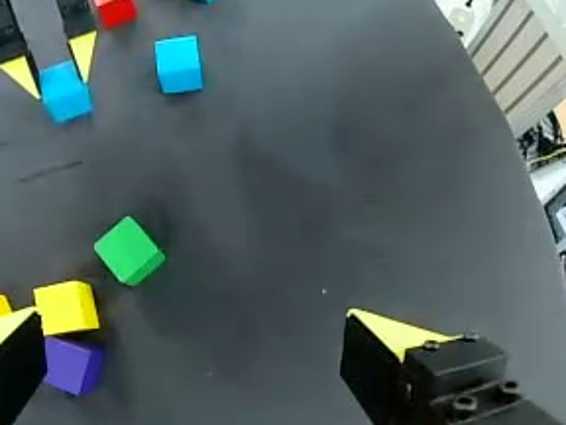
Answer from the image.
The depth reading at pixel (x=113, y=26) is 0.305m.
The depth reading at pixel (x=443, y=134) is 0.311m.
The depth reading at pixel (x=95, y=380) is 0.234m.
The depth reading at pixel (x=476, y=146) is 0.313m.
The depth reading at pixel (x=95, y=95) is 0.289m.
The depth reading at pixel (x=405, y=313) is 0.273m.
